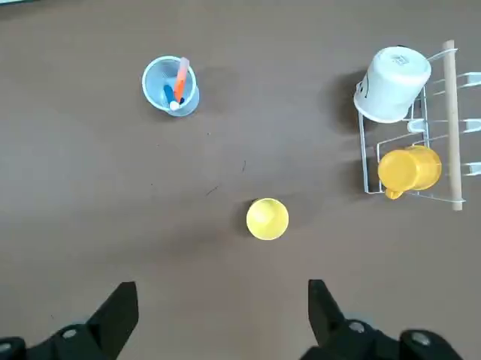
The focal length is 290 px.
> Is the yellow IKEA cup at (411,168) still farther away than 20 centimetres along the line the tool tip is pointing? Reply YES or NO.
YES
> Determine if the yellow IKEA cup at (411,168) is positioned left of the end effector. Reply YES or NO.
NO
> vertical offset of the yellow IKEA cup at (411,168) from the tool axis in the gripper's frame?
4.1 centimetres up
